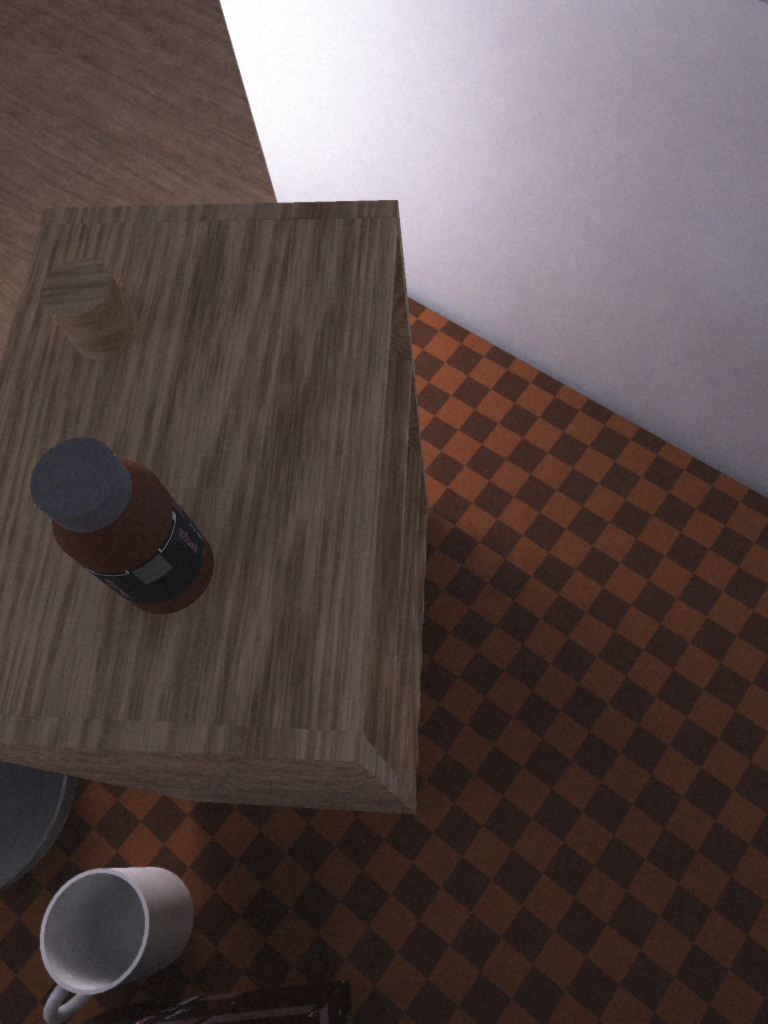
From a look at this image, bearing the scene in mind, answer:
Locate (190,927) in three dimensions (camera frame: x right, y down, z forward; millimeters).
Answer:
(-160, 344, 657)

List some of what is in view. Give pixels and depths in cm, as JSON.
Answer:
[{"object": "bottle", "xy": [122, 525], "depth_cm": 27.6}]

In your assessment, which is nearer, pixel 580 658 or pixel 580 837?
pixel 580 837

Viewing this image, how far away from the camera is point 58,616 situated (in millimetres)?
346

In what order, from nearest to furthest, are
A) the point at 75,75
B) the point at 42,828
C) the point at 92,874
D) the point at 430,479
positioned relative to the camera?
the point at 92,874, the point at 42,828, the point at 430,479, the point at 75,75

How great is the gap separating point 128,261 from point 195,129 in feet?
6.02

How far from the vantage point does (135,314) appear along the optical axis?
1.322ft

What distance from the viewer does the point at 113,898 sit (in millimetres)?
672

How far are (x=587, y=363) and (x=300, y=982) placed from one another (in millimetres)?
619

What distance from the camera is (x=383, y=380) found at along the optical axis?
1.242 ft

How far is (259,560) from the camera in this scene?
0.35 metres

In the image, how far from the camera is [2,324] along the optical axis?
1.82 meters

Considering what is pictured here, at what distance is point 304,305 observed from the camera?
0.40 m

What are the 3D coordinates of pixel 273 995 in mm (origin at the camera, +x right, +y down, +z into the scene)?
(-83, 364, 597)

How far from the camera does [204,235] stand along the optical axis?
1.396ft

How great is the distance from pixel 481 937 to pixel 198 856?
247 mm

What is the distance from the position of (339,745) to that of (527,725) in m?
0.43

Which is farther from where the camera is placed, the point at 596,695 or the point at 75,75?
the point at 75,75
